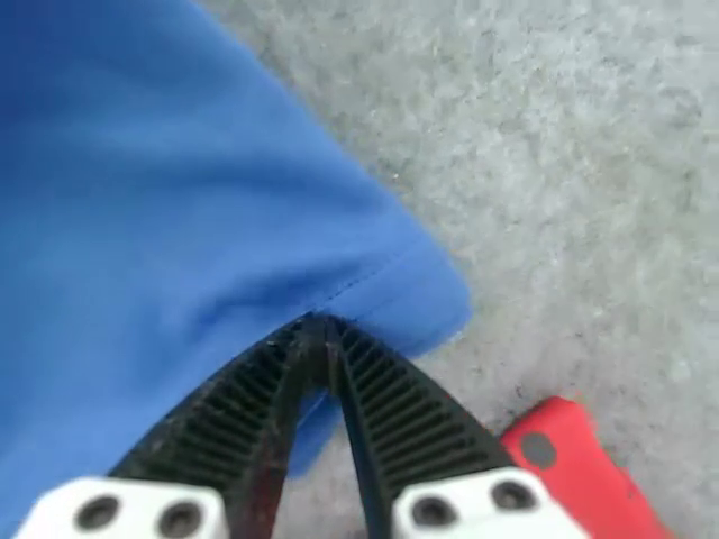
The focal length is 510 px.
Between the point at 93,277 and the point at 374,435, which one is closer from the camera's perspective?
the point at 374,435

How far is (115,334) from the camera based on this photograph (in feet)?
0.44

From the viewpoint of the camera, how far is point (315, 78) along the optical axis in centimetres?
12.3

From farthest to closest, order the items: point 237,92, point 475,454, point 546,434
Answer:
point 546,434
point 237,92
point 475,454

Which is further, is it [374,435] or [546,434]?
[546,434]

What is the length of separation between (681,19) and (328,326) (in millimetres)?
119

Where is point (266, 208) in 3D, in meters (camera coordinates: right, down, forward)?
(-0.022, -0.014, 0.129)

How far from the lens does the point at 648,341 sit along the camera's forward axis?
160 millimetres

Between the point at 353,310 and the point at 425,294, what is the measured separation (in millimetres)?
20

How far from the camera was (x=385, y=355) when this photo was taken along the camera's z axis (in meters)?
0.11

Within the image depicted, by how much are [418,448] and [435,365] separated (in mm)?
64

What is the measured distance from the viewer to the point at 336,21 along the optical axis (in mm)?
120

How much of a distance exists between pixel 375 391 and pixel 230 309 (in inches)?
1.98

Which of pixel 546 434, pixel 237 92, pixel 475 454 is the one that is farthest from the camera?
pixel 546 434

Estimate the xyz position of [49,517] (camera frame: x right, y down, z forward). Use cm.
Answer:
(-4.2, 3.5, 7.0)

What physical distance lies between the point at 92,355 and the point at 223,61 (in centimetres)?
8.3

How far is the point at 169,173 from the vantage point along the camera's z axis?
12.4 centimetres

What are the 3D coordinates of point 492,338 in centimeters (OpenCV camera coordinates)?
(4.2, 2.2, 15.3)

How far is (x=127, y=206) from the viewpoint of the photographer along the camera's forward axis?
126 millimetres

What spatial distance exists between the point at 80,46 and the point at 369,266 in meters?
0.08

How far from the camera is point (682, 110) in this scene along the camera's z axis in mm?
137

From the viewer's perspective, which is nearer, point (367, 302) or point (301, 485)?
point (367, 302)

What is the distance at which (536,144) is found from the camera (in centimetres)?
13.5
